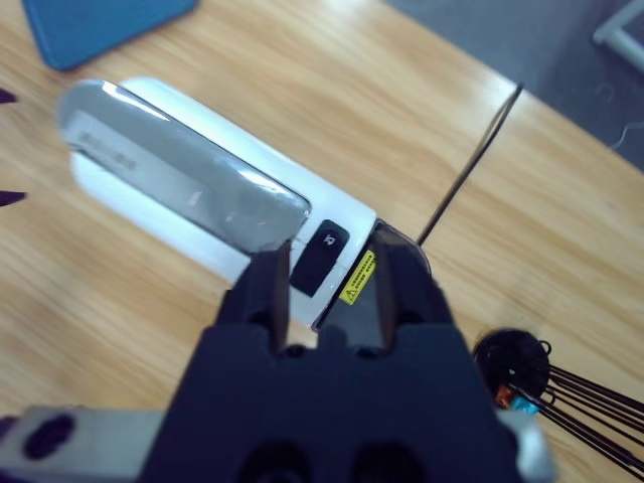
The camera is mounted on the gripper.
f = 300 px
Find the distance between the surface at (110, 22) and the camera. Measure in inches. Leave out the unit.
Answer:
16.0
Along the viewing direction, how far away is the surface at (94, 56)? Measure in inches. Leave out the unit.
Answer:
15.5
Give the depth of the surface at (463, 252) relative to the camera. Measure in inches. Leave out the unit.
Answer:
16.4
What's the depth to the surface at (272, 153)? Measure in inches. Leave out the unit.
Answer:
8.1
